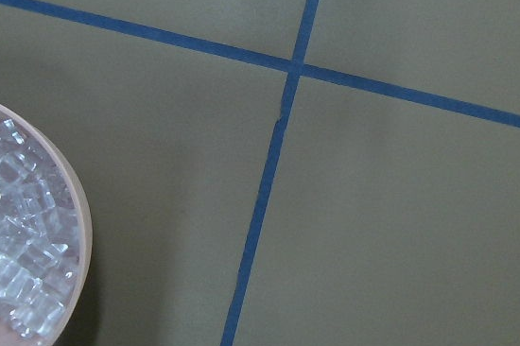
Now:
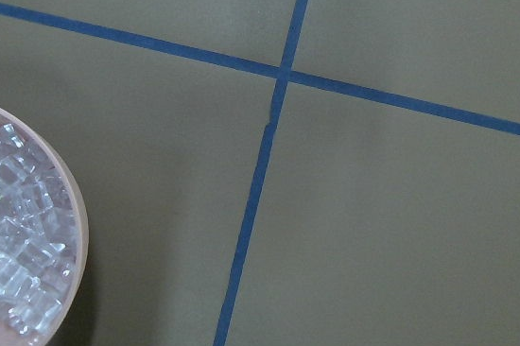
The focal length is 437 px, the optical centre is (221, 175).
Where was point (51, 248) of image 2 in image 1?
[53, 249]
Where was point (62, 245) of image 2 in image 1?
[65, 245]
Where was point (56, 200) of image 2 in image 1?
[58, 199]
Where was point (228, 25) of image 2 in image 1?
[237, 15]
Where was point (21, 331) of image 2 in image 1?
[23, 334]
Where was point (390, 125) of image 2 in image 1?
[405, 121]
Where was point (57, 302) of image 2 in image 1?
[59, 305]
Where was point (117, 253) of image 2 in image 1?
[122, 253]
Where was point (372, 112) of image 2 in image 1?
[388, 108]
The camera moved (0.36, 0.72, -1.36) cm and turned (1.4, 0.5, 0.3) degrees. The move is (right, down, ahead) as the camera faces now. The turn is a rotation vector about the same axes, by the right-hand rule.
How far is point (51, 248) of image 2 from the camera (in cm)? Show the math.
In image 1: (53, 249)
Lens distortion: small
Corrected for the turn = (53, 249) rotated by (-1.4, -0.5, -0.3) degrees = (48, 261)
Disparity in y = 261 − 248 = 13 px
Pixels from centre = 261 − 175 = 86 px
Depth = (focal length × move down − pixels from centre × move ahead) ÷ disparity = (437 × 0.72 − 86 × (-1.36)) ÷ 13 = (314.64 − (-116.96)) ÷ 13 = 431.6 ÷ 13 = 33.2 cm
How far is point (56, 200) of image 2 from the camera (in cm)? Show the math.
In image 1: (58, 199)
Lens distortion: small
Corrected for the turn = (58, 199) rotated by (-1.4, -0.5, -0.3) degrees = (54, 211)
Disparity in y = 211 − 200 = 11 px
Pixels from centre = 211 − 175 = 36 px
Depth = (focal length × move down − pixels from centre × move ahead) ÷ disparity = (437 × 0.72 − 36 × (-1.36)) ÷ 11 = (314.64 − (-48.96)) ÷ 11 = 363.6 ÷ 11 = 33.1 cm
